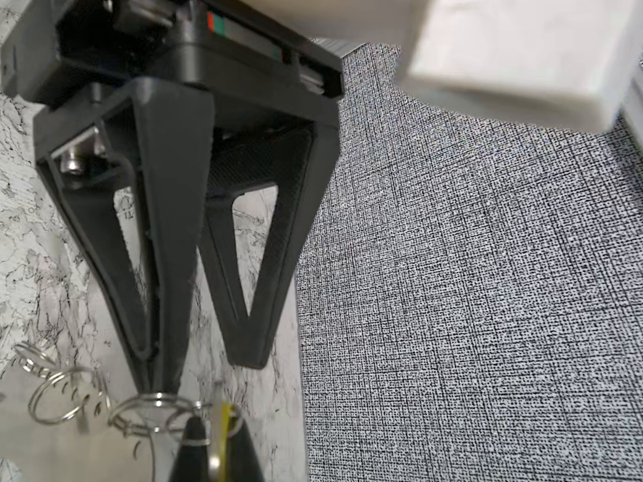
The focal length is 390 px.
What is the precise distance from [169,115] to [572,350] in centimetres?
57.3

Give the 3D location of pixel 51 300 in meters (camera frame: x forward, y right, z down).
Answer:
(0.303, -0.238, 0.051)

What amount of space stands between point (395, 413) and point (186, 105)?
597mm

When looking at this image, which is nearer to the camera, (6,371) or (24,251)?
(6,371)

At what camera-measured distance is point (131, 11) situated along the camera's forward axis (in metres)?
0.077

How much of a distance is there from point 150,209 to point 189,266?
0.017m

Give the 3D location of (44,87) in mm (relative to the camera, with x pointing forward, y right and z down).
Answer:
(87, -72, -38)

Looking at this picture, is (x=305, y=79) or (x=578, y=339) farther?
(x=578, y=339)

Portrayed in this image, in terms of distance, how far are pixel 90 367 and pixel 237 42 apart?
0.334 m

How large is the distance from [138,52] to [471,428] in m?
0.585

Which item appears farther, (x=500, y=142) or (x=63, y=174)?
(x=500, y=142)

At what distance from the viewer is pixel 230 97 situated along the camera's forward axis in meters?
0.096

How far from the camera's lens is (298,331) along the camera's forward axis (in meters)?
0.703

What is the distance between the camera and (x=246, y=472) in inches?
2.92

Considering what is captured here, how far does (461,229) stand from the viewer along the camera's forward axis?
64.1 centimetres

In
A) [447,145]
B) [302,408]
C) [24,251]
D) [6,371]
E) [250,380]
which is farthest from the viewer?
[447,145]

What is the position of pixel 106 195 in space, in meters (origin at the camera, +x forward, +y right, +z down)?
(0.114, -0.069, -0.014)

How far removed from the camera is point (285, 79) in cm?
11.5

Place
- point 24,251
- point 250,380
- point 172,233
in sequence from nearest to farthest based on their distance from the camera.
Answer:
point 172,233 < point 24,251 < point 250,380

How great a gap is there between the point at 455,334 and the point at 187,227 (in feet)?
1.857

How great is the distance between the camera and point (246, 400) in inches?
19.93

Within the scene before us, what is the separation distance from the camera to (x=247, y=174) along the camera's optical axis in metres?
0.148

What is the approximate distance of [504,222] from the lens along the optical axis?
0.618 metres
